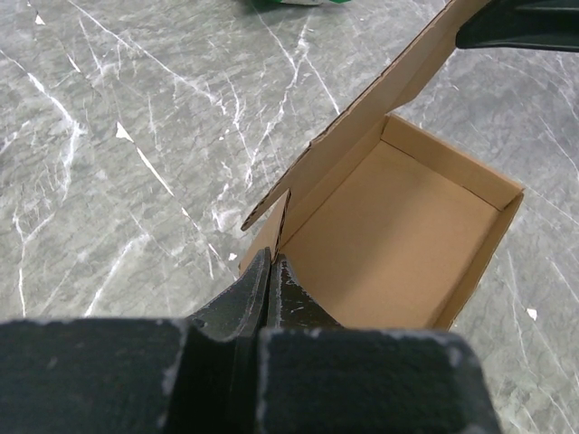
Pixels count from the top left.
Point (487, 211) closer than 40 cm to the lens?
yes
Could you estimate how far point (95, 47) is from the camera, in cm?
Roughly 37.6 cm.
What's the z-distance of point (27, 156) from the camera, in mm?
Estimated at 301 mm.
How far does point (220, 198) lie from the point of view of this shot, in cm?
Depth: 30.1 cm.
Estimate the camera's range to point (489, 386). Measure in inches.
9.9 in.
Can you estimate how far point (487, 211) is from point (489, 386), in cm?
Just about 15.0 cm.
